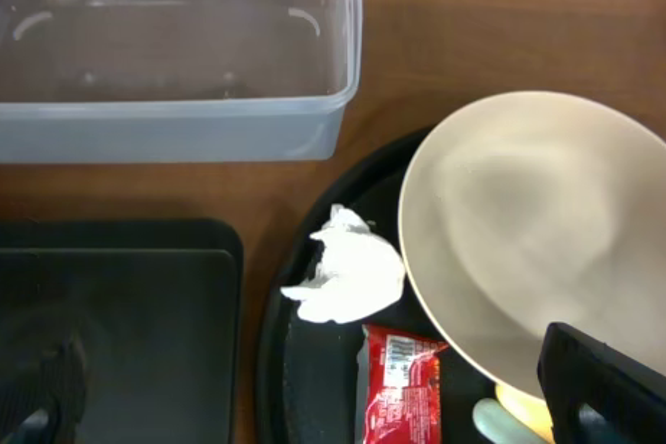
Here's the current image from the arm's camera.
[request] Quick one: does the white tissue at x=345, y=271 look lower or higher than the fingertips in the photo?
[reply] Higher.
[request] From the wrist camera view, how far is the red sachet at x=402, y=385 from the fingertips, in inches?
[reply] About 8.4 in.
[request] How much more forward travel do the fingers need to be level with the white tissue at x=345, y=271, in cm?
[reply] About 16.5 cm.
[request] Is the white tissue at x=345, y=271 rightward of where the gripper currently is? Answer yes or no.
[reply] Yes.
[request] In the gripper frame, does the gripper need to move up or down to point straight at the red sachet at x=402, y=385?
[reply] Down.
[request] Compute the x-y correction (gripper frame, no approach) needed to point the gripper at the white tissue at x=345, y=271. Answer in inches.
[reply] Right by 0.7 in, then down by 4.0 in.
